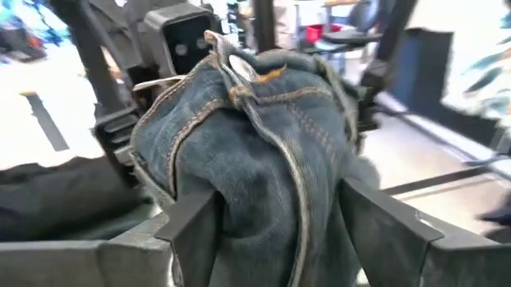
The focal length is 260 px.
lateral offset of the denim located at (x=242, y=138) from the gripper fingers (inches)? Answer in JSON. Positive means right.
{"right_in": -0.6}
